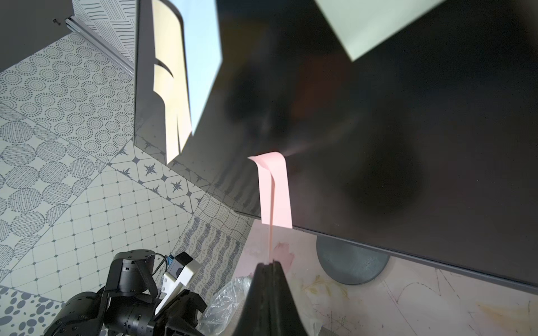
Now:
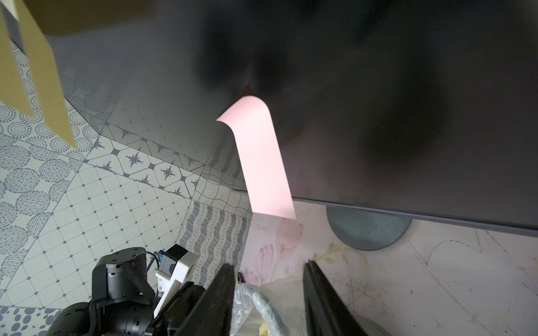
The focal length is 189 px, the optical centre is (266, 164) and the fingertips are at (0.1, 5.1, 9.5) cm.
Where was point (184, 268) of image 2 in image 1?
[190, 273]
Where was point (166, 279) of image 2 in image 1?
[171, 280]
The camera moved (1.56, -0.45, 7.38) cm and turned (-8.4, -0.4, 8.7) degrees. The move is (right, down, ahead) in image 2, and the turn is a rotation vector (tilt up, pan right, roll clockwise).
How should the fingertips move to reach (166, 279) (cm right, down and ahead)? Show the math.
Match in image 1: (171, 280)
Lens distortion: small
Corrected for the turn = (171, 280) rotated by (8.4, 0.4, -8.7) degrees = (195, 256)
Shift in x = 195 - 166 = 29 px
Pixels from centre = 195 - 266 = -71 px
Depth = (focal length * move right - pixels from centre * move ahead) / shift = (189 * 1.56 - (-71) * 7.38) / 29 = (294.84 - (-523.98)) / 29 = 818.82 / 29 = 28.2 cm
Right of the camera ~ -15.0 cm
Down from the camera ~ 16.0 cm
From the fingertips = (right, down, depth) - fingertips = (-15.0, 16.0, 28.2) - (0.1, 5.1, 9.5) = (-15.1, 10.9, 18.7) cm
Would closing now pinch that exact spot? no
